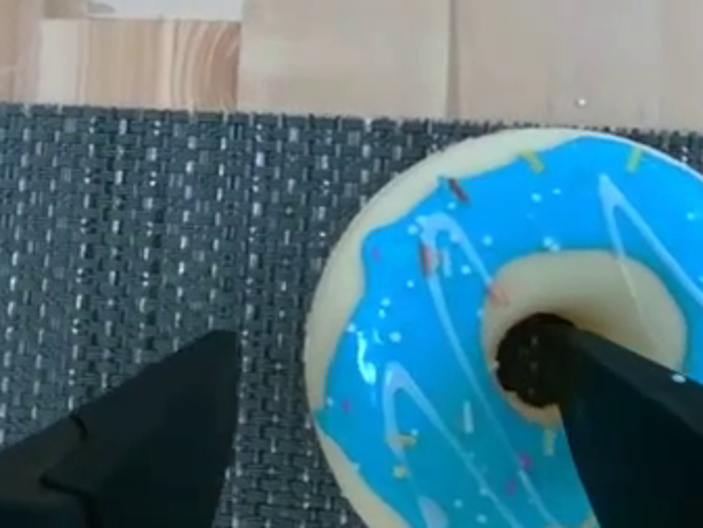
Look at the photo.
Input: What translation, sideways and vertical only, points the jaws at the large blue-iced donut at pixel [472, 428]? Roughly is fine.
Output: Shift it 1 centimeter right and 1 centimeter down.
